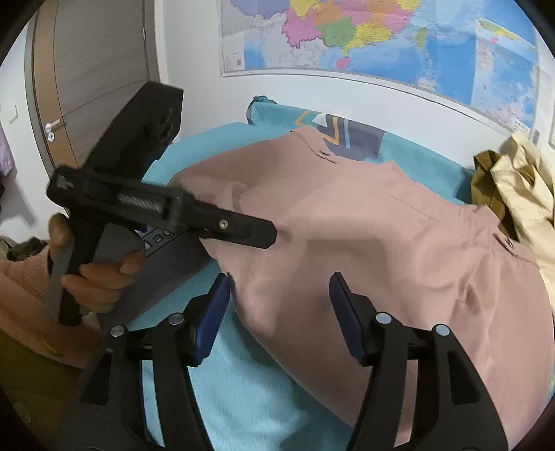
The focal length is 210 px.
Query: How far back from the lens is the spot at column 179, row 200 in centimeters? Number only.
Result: 8.8
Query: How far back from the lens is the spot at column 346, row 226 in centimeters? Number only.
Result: 17.3
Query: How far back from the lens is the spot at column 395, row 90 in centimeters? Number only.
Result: 29.7
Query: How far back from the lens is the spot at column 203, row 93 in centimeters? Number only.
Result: 78.6
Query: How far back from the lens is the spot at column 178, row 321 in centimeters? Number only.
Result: 7.1
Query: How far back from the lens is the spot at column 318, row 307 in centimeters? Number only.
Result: 12.6
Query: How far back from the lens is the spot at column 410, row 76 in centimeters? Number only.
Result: 25.7
